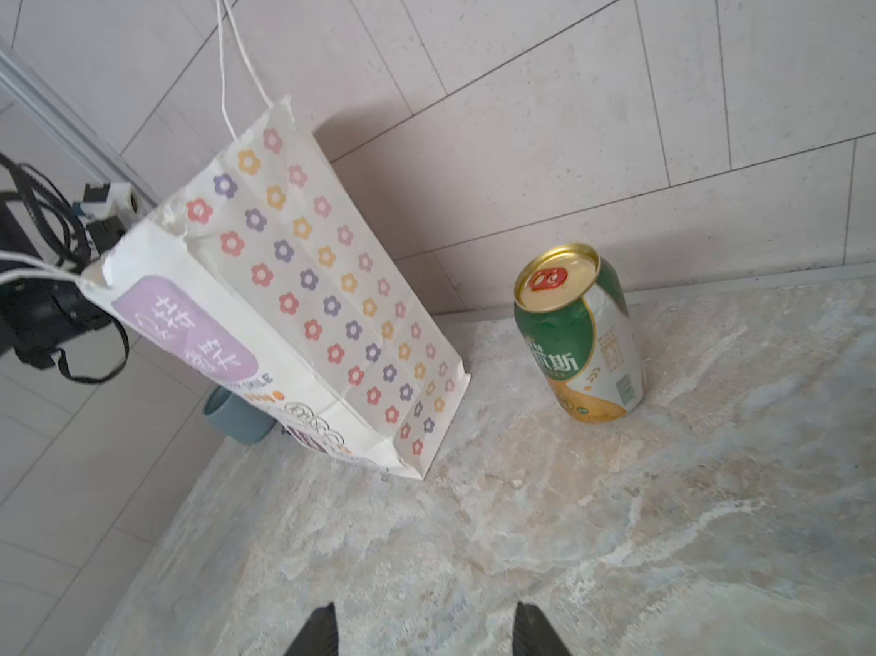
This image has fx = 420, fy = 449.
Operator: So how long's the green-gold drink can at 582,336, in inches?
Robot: 4.8 in
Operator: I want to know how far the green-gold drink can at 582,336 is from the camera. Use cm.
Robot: 25.3 cm
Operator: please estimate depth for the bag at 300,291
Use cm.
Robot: 28.0 cm
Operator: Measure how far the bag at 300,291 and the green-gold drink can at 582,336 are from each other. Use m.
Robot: 0.182 m
